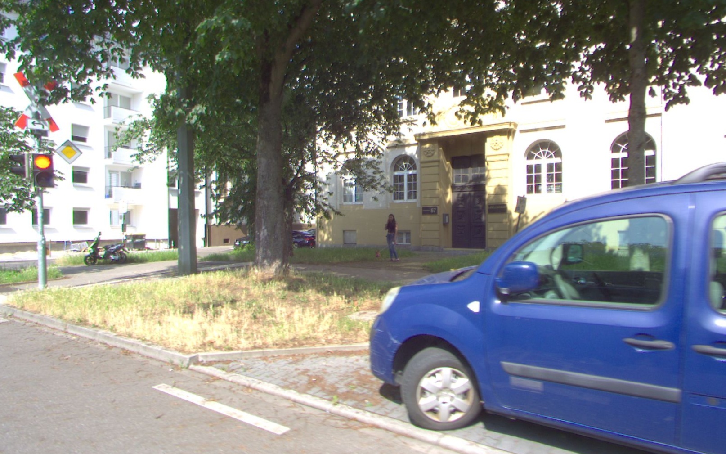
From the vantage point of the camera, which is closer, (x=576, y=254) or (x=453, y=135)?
(x=576, y=254)

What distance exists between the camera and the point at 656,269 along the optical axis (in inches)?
97.9

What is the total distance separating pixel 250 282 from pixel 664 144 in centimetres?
1542

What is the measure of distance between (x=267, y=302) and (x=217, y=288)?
1.59 meters

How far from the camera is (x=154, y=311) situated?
7087mm

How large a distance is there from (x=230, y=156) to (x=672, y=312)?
17.7 m

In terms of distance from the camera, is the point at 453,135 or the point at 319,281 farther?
the point at 453,135

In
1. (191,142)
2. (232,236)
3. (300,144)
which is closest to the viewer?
(191,142)

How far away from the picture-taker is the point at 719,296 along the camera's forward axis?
2217mm

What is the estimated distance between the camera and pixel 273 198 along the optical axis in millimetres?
10135

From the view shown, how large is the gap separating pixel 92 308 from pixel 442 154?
54.7ft

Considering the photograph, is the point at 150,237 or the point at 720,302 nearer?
the point at 720,302

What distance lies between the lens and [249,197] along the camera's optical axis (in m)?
14.8

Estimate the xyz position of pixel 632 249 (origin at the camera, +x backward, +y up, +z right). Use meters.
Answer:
(-2.58, -0.13, 1.58)

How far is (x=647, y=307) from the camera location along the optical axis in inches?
145

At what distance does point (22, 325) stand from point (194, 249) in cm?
552

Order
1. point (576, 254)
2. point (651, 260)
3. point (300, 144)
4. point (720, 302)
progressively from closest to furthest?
point (720, 302) → point (651, 260) → point (576, 254) → point (300, 144)

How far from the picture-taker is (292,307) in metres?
7.79

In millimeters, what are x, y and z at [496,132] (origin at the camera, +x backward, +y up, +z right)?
(-19104, 3925, 5789)

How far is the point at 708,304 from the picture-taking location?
2.33m

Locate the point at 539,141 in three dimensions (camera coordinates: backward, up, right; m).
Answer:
(-18.92, 3.52, 7.57)

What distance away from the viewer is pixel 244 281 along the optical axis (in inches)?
379

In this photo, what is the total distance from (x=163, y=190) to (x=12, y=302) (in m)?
26.9
